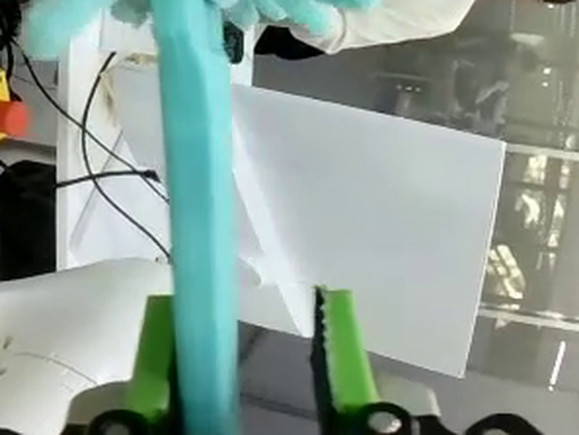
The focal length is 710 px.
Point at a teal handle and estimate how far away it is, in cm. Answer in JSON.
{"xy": [195, 94], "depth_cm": 10.8}
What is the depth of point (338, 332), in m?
0.129
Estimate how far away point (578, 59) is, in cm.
216.9
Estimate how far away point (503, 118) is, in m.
2.330
